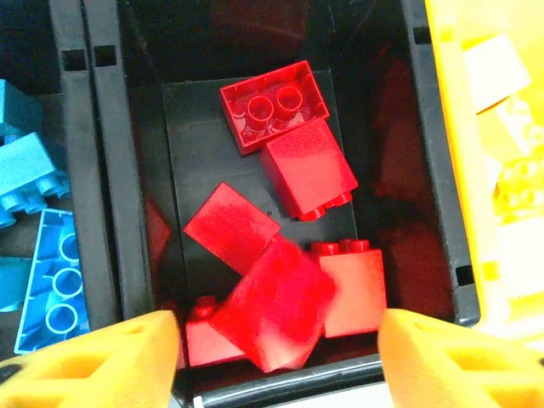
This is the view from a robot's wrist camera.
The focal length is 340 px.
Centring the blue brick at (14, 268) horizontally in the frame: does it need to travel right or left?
right
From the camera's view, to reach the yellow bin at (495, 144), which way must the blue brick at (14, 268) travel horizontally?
right
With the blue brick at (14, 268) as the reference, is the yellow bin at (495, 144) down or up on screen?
up
